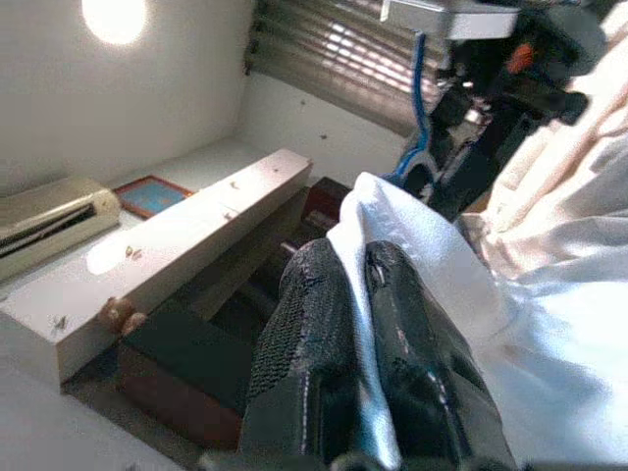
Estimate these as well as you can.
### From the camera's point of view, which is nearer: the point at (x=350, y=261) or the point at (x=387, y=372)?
point at (x=387, y=372)

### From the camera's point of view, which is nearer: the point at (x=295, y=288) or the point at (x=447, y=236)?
point at (x=295, y=288)

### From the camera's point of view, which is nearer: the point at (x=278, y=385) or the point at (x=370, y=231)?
point at (x=278, y=385)

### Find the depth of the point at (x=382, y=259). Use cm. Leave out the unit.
7.4

